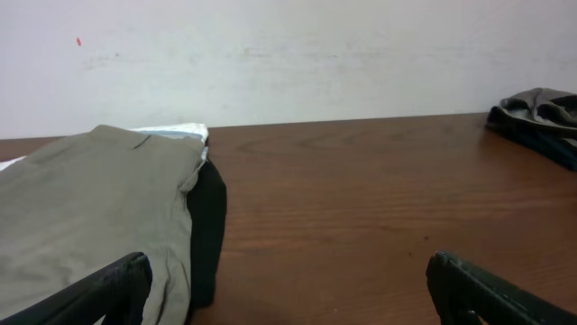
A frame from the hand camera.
From the viewpoint of this photo, the soft black garment at pixel (207, 195) is 38 cm away.
To center on the soft black garment at pixel (207, 195), the arm must translate left.
